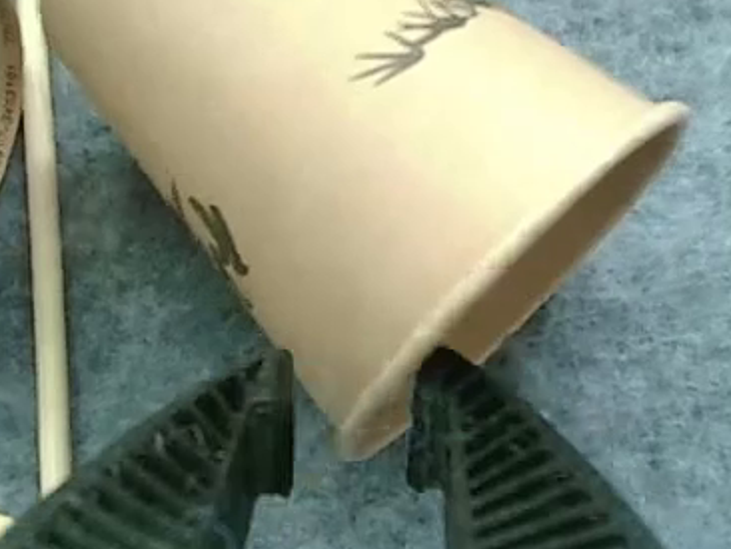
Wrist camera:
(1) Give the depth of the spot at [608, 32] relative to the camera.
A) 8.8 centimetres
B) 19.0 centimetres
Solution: B
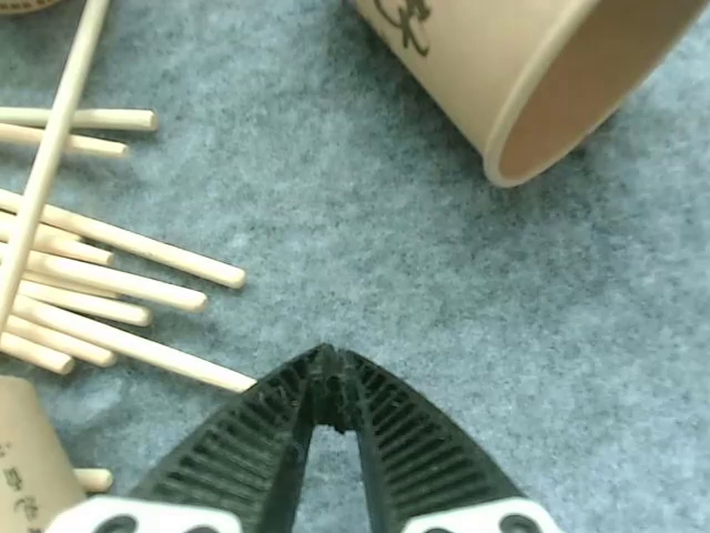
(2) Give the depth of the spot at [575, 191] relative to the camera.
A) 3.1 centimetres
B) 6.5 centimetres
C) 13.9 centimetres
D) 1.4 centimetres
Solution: C
